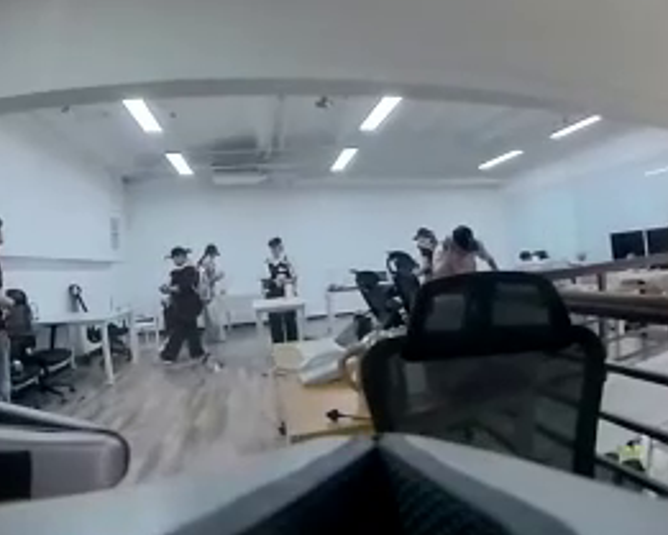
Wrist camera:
From the look of it, the spot at pixel (518, 195) is 5.05 m from the camera.
The spot at pixel (577, 446) appears at a camera distance of 0.68 m.
Of the two, the spot at pixel (129, 234) and the spot at pixel (605, 29), the one nearest the camera is the spot at pixel (605, 29).
From the spot at pixel (129, 234) to the spot at pixel (528, 244) it is 5.53 m.
The spot at pixel (26, 305) and the spot at pixel (339, 400) sit about 3.94 m from each other.
The spot at pixel (605, 29) and the spot at pixel (577, 446) sit about 3.22 m from each other.
